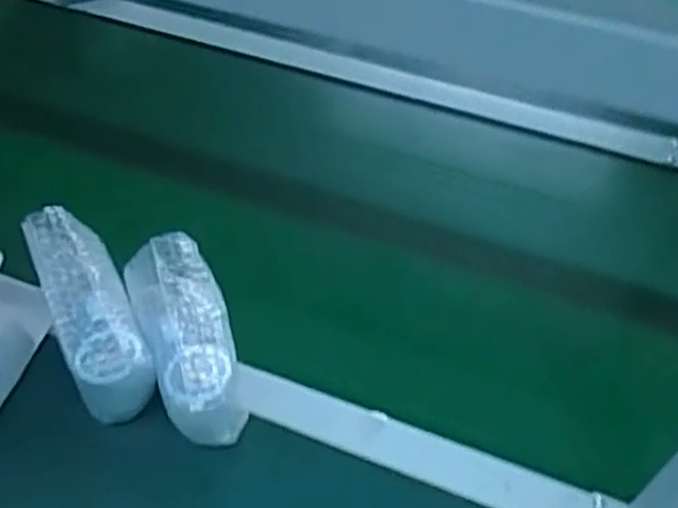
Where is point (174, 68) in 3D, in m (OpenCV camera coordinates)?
(-0.209, -0.237, 0.975)

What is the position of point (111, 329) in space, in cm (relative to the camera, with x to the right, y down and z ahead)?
(-20.1, 6.6, 67.5)

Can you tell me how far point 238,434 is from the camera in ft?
2.205

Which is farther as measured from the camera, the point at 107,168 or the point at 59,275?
the point at 107,168

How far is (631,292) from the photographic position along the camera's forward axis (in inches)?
29.96

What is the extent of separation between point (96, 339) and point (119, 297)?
0.064 meters

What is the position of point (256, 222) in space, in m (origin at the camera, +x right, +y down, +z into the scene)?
(-0.091, -0.035, 0.845)

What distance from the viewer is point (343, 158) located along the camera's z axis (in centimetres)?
84.2

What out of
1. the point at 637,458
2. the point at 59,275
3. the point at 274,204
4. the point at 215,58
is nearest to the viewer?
the point at 59,275

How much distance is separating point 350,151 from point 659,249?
14.70 inches

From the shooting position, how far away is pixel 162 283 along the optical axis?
0.701 metres

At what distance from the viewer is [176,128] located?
922 mm

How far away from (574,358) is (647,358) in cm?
7.0

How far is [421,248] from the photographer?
2.626 feet

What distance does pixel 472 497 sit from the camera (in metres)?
0.656

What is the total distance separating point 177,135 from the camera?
91.6cm

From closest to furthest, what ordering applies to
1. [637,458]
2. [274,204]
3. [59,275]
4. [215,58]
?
[59,275], [637,458], [274,204], [215,58]

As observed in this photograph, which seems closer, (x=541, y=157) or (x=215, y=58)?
(x=541, y=157)

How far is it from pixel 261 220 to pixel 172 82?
24.5 centimetres

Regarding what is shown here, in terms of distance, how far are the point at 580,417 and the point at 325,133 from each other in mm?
409

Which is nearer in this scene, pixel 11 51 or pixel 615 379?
pixel 615 379

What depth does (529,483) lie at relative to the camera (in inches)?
25.65

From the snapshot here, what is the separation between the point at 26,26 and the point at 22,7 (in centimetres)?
2.6
